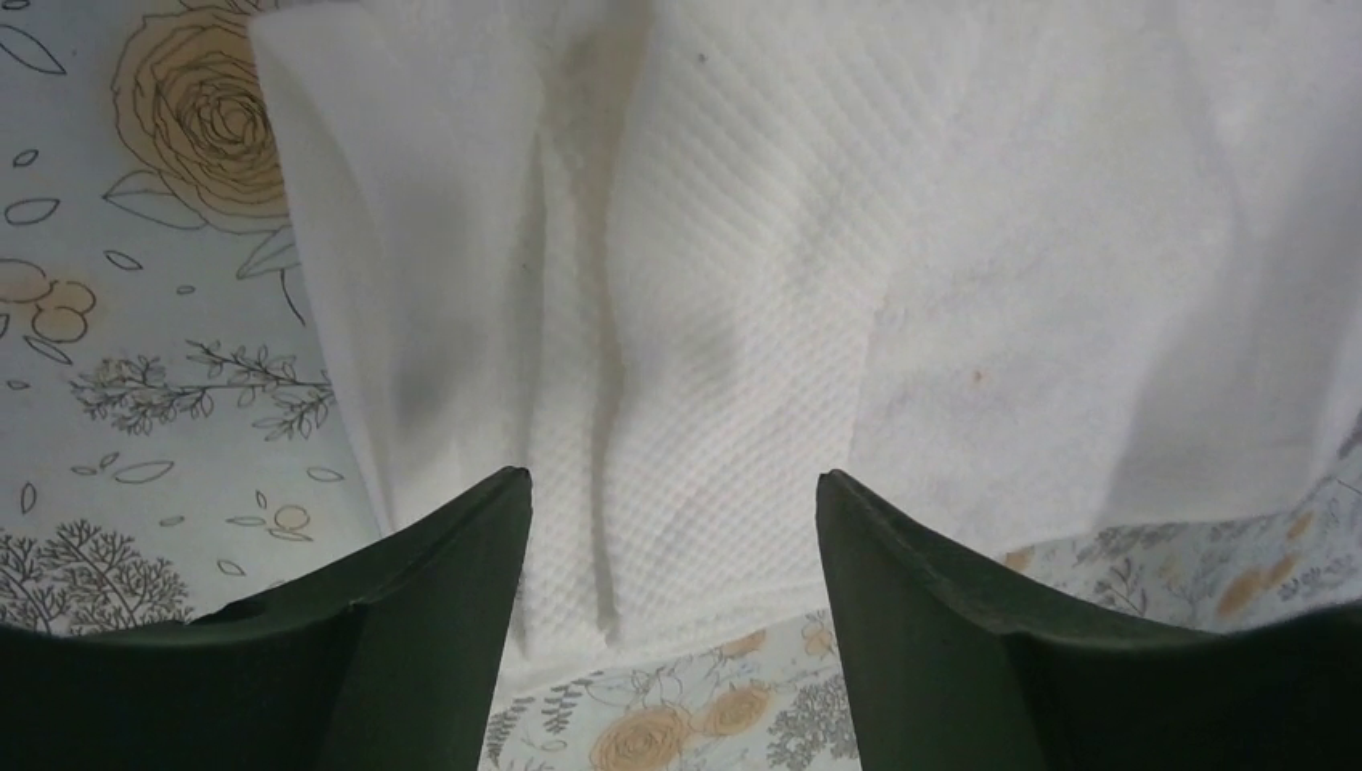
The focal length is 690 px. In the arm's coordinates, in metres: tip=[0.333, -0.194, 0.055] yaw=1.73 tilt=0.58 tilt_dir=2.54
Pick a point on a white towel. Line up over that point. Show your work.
White towel: at (734, 244)
Spot straight below the gripper: (611, 404)
Gap right in the picture ≈ 0.033 m
Gap up in the picture ≈ 0.040 m
Picture right, in the arm's axes = (cos(yaw), sin(yaw)) = (cos(1.73), sin(1.73)) = (-0.159, 0.987)
Picture up, in the arm's axes = (-sin(yaw), cos(yaw)) = (-0.987, -0.159)
Move = gap right × picture right + gap up × picture up = 0.033 × (-0.159, 0.987) + 0.040 × (-0.987, -0.159) = (-0.045, 0.026) m
Goal = tip + move = (0.333, -0.194) + (-0.045, 0.026) = (0.288, -0.168) m
Length of the move = √((-0.045)² + 0.026²) = 0.052 m
Lined up before the move (within 0.02 m)? 0.052 ≥ 0.02, so no
